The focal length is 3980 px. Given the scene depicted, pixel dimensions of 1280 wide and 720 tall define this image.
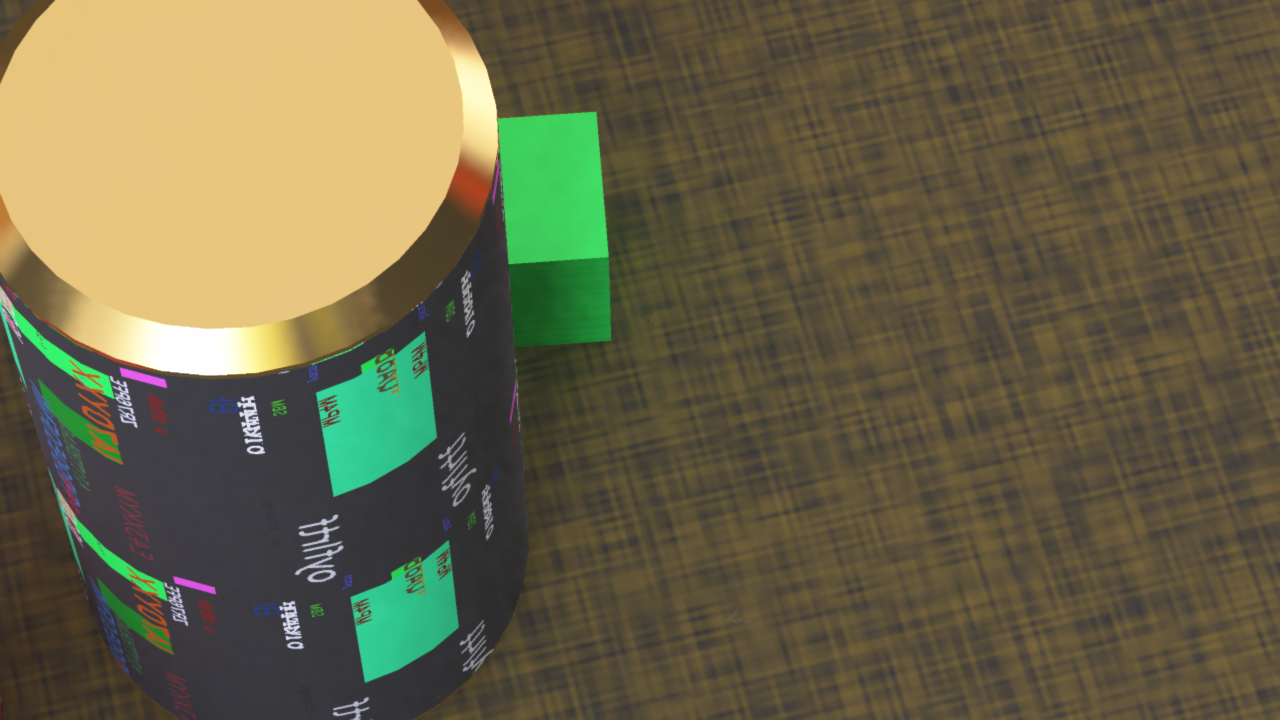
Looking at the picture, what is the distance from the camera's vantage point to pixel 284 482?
0.50 m

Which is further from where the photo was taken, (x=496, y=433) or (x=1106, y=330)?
(x=1106, y=330)

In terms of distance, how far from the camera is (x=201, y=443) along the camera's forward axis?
492 mm

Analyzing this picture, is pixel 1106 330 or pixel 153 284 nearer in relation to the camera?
pixel 153 284

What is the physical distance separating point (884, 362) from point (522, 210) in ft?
0.20

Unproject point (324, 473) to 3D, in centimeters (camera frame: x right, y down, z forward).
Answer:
(-4.0, 1.4, 50.2)

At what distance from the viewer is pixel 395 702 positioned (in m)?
0.57

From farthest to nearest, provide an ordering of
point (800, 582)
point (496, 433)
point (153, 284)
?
1. point (800, 582)
2. point (496, 433)
3. point (153, 284)

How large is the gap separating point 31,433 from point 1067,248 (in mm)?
162

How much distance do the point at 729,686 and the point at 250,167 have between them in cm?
13.7

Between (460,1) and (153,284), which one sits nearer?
(153,284)

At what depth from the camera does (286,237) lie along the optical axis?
18.92 inches

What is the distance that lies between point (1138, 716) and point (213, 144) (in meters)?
0.17

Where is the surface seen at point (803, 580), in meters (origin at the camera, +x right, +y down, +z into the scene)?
(0.024, 0.033, 0.593)

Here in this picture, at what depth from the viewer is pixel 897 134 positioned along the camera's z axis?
2.068ft

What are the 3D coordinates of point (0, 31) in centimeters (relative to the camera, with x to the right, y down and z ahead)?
(-10.3, -5.3, 64.1)

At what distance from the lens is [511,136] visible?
1.971 ft

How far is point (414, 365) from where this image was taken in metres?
0.49

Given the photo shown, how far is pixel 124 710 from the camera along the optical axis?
584 mm

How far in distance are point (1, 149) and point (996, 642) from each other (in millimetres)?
178

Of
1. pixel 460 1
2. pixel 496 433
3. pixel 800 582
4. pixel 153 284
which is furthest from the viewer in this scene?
pixel 460 1

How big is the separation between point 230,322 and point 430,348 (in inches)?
1.14

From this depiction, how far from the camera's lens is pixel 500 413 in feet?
1.75
